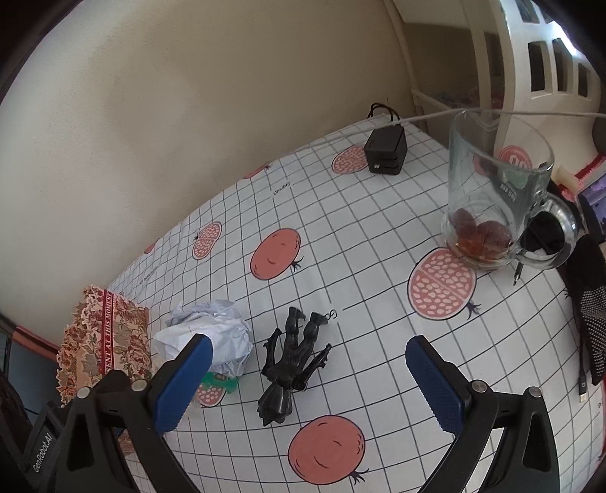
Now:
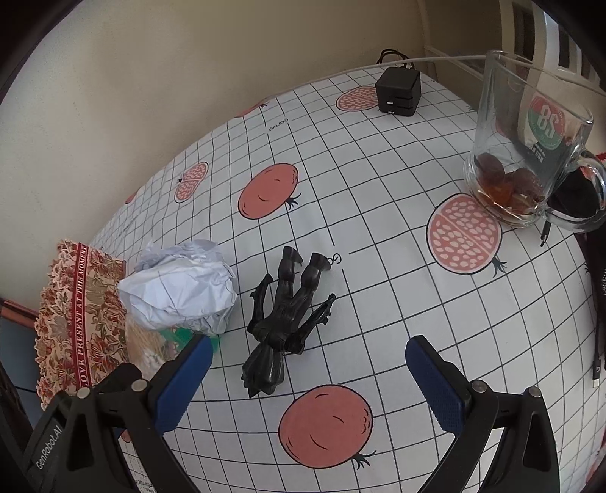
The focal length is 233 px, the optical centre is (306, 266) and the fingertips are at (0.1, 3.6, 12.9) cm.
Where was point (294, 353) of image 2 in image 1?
[299, 391]
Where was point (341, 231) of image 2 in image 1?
[336, 291]
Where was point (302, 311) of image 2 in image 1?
[305, 357]
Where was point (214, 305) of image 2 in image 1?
[234, 353]
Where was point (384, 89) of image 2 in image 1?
[372, 152]
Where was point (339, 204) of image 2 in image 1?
[335, 267]
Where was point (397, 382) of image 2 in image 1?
[384, 412]
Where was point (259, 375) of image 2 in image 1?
[271, 408]
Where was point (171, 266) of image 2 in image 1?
[198, 323]
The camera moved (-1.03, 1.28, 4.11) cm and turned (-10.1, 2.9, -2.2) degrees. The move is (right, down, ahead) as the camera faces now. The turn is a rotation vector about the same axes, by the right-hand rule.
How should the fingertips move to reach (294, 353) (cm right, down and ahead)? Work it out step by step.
Match in image 1: (299, 391)
Lens distortion: too large to triangulate
Depth by eye ≈ 14.4 cm
Right of the camera ≈ -0.8 cm
Down from the camera ≈ 5.6 cm
Offset = (right, down, depth) - fingertips = (-0.8, 5.6, 14.4) - (0.1, 3.6, 12.9) = (-0.9, 2.0, 1.5) cm
Between the fingers? no
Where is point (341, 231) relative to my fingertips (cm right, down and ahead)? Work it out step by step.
Match in image 1: (336, 291)
Lens distortion: small
With the camera's turn undone = (336, 291) rotated by (10.1, -2.9, 2.2) degrees = (324, 251)
Parallax in y = 251 - 231 = 20 px
Pixels from centre = 251 - 266 = -15 px
Depth = (focal length · move down - pixels from centre · move ahead) / parallax = (233 · 1.28 - (-15) · 4.11) / 20 = (298.24 - (-61.65)) / 20 = 359.89 / 20 = 18.0 cm
Right of the camera = (x - centre x) · depth / focal length = (341 - 306) · 18.0 / 233 = 2.7 cm
Down from the camera = (y - centre y) · depth / focal length = (231 - 266) · 18.0 / 233 = -2.7 cm
Offset = (right, down, depth) - fingertips = (2.7, -2.7, 18.0) - (0.1, 3.6, 12.9) = (2.6, -6.3, 5.1) cm
Between the fingers? no
